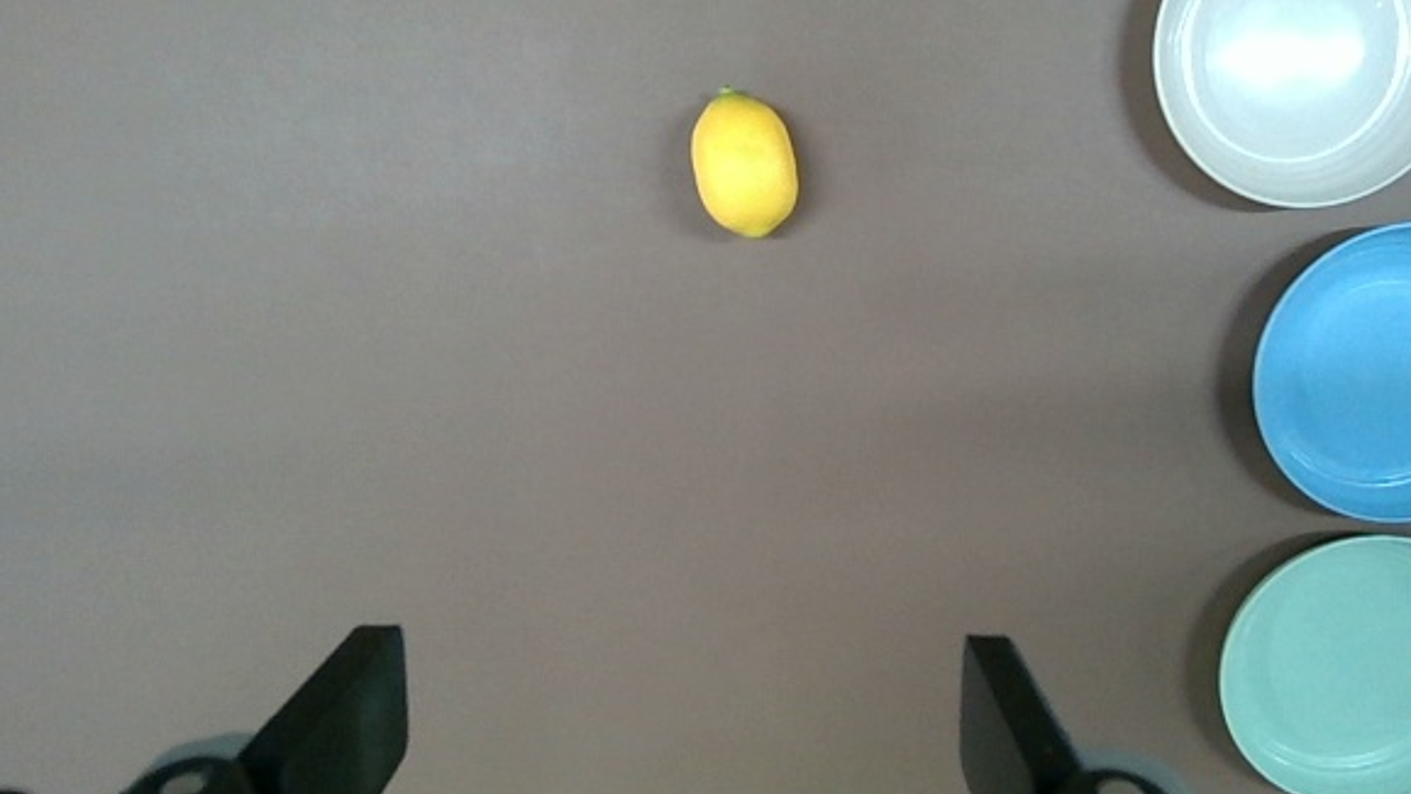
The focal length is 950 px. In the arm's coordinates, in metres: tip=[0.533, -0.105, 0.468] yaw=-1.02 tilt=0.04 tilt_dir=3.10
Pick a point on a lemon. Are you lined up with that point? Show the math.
Lemon: at (745, 164)
Going straight down, the gripper lands at: (744, 332)
Offset right in the picture ≈ 0.004 m
Offset up in the picture ≈ 0.108 m
Picture right, in the arm's axes = (cos(yaw), sin(yaw)) = (cos(-1.02), sin(-1.02)) = (0.523, -0.852)
Picture up, in the arm's axes = (-sin(yaw), cos(yaw)) = (0.852, 0.523)
Move = offset right × picture right + offset up × picture up = 0.004 × (0.523, -0.852) + 0.108 × (0.852, 0.523) = (0.094, 0.053) m
Target = tip + move = (0.533, -0.105) + (0.094, 0.053) = (0.627, -0.052) m
Length of the move = √(0.094² + 0.053²) = 0.108 m
Lined up (within 0.02 m)? 0.108 ≥ 0.02, so no
